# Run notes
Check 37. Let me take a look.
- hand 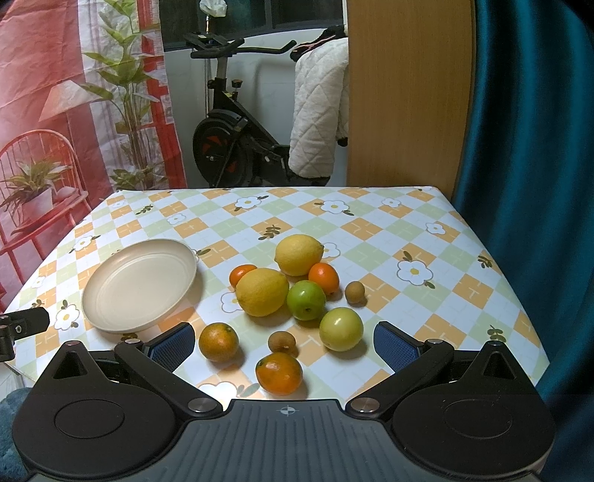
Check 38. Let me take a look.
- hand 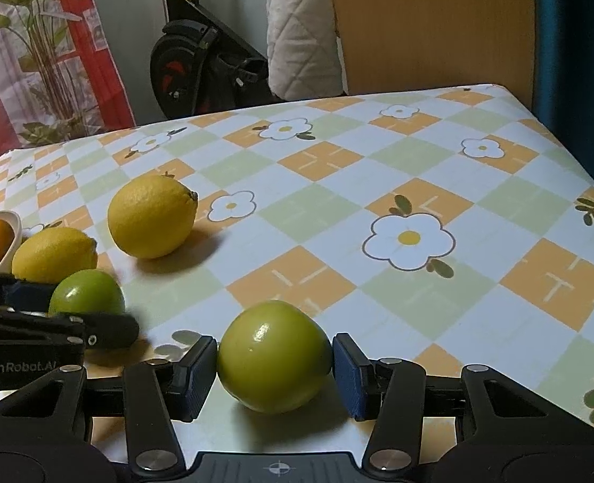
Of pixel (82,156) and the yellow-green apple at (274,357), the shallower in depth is the yellow-green apple at (274,357).
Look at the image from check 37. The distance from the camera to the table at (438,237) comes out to 44.1 cm.
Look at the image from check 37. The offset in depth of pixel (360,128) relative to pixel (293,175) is -56.5 cm.
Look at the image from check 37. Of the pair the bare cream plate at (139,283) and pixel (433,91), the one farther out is pixel (433,91).
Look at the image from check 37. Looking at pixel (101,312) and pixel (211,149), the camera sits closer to pixel (101,312).
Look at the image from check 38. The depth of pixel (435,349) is 17.8 cm.
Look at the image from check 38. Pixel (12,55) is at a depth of 82.8 cm.
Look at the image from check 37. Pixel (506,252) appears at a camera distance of 44.0 cm.
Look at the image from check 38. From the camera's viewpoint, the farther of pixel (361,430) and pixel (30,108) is pixel (30,108).
